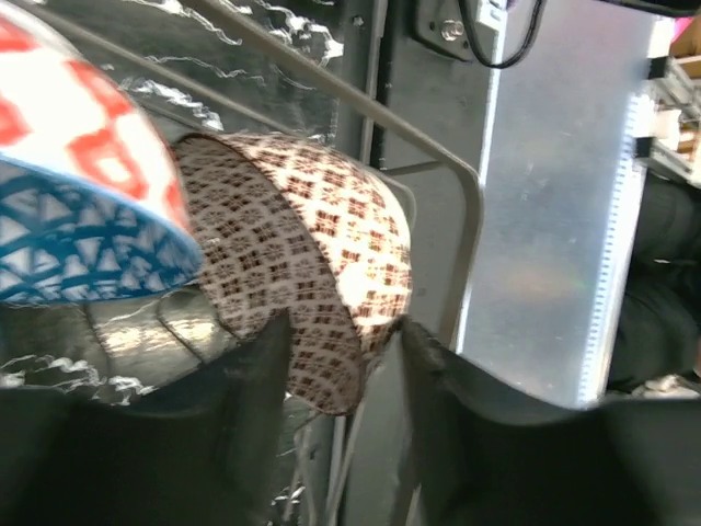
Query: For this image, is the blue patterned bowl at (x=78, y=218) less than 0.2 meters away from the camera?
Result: Yes
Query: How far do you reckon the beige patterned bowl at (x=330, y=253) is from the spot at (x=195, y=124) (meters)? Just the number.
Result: 0.140
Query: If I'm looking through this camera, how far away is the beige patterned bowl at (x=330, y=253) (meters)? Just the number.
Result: 0.116
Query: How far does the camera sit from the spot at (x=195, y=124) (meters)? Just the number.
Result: 0.214
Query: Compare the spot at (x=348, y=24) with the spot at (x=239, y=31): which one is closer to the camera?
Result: spot at (x=239, y=31)
